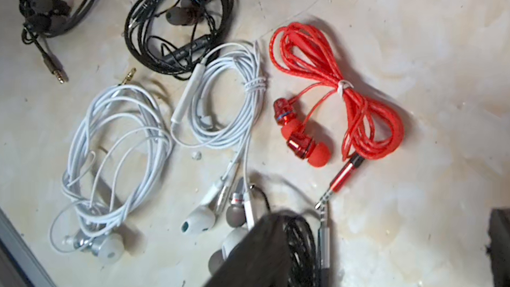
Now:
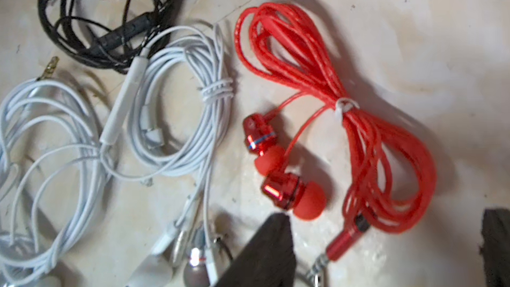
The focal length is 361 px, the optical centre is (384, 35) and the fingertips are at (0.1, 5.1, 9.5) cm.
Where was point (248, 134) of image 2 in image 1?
[277, 111]
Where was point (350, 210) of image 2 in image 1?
[347, 154]
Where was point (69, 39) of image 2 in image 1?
[145, 56]
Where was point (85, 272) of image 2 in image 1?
[142, 230]
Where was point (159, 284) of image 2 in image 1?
[207, 225]
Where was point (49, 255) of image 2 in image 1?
[121, 211]
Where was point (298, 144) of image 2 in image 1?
[311, 119]
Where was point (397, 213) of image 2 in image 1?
[378, 147]
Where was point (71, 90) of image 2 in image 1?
[144, 91]
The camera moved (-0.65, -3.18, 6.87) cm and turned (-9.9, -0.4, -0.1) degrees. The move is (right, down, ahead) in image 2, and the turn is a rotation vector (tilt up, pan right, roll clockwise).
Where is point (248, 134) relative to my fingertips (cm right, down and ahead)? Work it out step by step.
Match in image 1: (277, 111)
Lens distortion: small
Corrected for the turn = (277, 111) rotated by (9.9, 0.4, 0.1) degrees = (282, 47)
Shift in y = 47 − 134 = -87 px
Pixels from centre = 47 − 35 = 12 px
Depth = (focal length × move down − pixels from centre × move ahead) / shift = (361 × (-3.18) − 12 × 6.87) / (-87) = (-1147.98 − 82.44) / (-87) = -1230.42 / (-87) = 14.1 cm
Right of the camera ≈ -5.3 cm
Down from the camera ≈ 3.6 cm
Offset = (right, down, depth) − fingertips = (-5.3, 3.6, 14.1) − (0.1, 5.1, 9.5) = (-5.4, -1.5, 4.6) cm
If I closed now, would that point be between the fingertips? no
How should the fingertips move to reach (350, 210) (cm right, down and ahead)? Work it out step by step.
Match in image 1: (347, 154)
Lens distortion: small
Corrected for the turn = (347, 154) rotated by (9.9, 0.4, 0.1) degrees = (351, 88)
Shift in y = 88 − 210 = -122 px
Pixels from centre = 88 − 35 = 53 px
Depth = (focal length × move down − pixels from centre × move ahead) / shift = (361 × (-3.18) − 53 × 6.87) / (-122) = (-1147.98 − 364.11) / (-122) = -1512.09 / (-122) = 12.4 cm
Right of the camera ≈ -1.2 cm
Down from the camera ≈ 5.6 cm
Offset = (right, down, depth) − fingertips = (-1.2, 5.6, 12.4) − (0.1, 5.1, 9.5) = (-1.3, 0.5, 2.9) cm
If I closed now, would that point be between the fingertips? no
